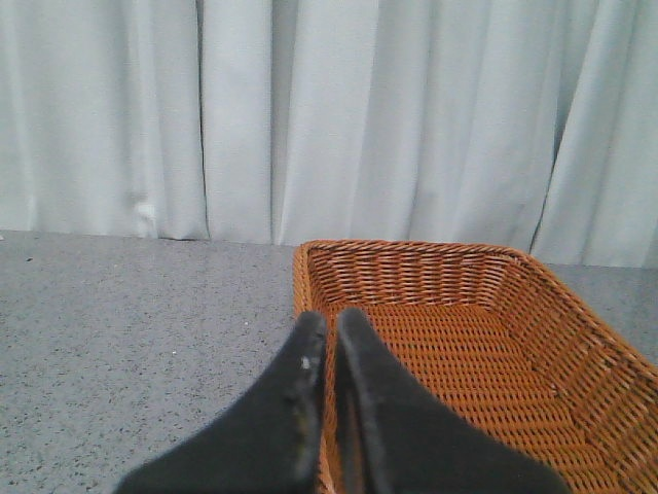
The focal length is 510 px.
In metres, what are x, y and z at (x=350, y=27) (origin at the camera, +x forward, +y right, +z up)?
(0.567, 0.023, 0.221)

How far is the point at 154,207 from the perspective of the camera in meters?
0.63

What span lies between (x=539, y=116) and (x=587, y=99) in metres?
0.06

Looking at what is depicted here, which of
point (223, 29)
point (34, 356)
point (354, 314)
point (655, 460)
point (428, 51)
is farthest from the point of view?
point (428, 51)

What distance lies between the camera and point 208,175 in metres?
0.62

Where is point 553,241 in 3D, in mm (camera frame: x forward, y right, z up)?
(677, 297, -20)

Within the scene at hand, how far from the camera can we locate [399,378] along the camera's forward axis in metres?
0.08

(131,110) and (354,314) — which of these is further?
(131,110)

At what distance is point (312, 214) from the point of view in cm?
65.2

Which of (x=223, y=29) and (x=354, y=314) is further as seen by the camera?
(x=223, y=29)

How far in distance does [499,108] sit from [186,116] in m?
0.36

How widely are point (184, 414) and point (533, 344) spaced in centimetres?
29.3

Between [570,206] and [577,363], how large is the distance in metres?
0.32

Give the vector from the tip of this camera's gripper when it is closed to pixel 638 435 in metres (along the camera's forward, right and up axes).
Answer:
(0.207, 0.196, -0.099)

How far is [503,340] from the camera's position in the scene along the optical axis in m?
0.47

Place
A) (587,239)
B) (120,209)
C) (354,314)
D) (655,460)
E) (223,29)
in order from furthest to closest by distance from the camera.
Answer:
(587,239) > (120,209) > (223,29) > (655,460) > (354,314)

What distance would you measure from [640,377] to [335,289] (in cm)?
26.3

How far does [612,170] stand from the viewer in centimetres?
67.1

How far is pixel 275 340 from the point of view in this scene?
457 millimetres

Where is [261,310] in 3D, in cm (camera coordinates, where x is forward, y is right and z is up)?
(50.6, -6.8, -8.4)

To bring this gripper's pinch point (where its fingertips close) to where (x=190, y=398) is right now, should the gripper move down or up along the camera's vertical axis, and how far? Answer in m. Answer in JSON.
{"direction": "down", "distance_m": 0.095}

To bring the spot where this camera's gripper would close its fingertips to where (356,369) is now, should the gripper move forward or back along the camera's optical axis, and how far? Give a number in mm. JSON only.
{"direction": "back", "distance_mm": 32}

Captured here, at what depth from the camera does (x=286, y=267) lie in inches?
23.87

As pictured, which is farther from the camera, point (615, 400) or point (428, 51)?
point (428, 51)

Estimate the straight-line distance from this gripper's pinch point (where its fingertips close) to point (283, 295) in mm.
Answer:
425

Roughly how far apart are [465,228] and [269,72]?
0.31m

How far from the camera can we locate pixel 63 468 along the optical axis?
311 mm
